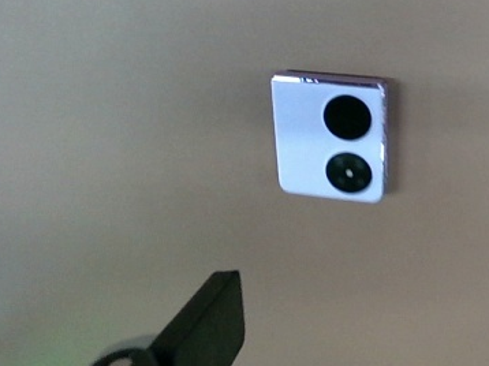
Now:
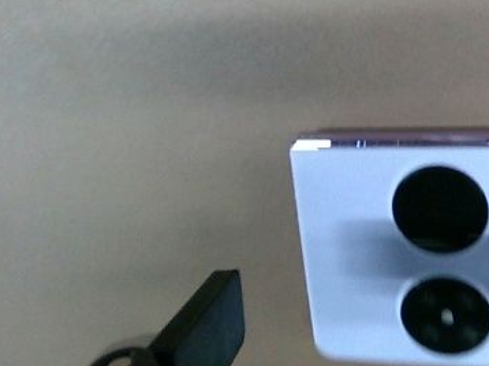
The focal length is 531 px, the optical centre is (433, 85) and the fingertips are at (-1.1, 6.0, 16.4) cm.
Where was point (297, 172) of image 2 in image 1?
[275, 93]
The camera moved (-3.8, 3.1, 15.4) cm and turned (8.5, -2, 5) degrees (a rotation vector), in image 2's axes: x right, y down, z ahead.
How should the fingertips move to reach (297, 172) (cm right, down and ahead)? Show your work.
Same point in image 1: (275, 93)
Lens distortion: small, but the point shifts too little to triangulate reliably
Depth ≈ 17.6 cm
Right of the camera = (x − centre x) × depth ÷ focal length = (297 − 433) × 17.6 ÷ 531 = -4.5 cm
Down from the camera = (y − centre y) × depth ÷ focal length = (172 − 85) × 17.6 ÷ 531 = 2.9 cm
Offset = (right, down, depth) − fingertips = (-4.5, 2.9, 17.6) − (-1.1, 6.0, 16.4) = (-3.4, -3.1, 1.2) cm
Between the fingers? no
